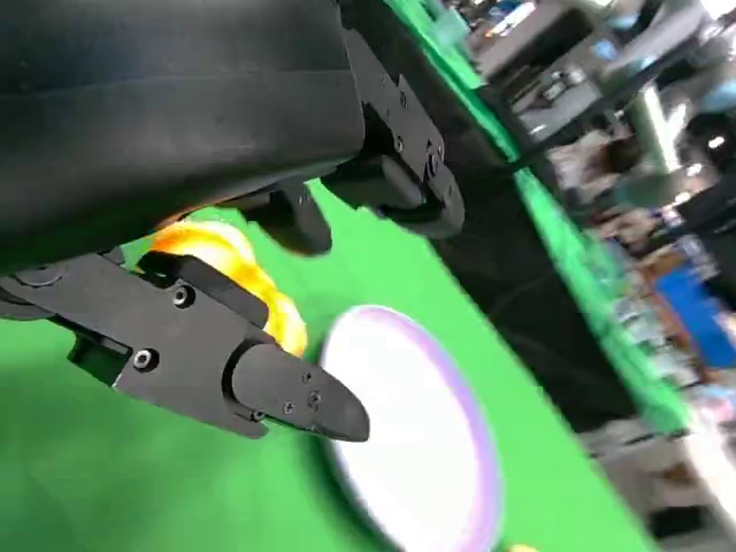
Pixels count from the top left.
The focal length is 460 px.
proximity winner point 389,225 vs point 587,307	Point 389,225
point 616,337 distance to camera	37.9 in
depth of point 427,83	39.2 in
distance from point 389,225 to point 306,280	8.8 in
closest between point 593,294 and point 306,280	Point 306,280
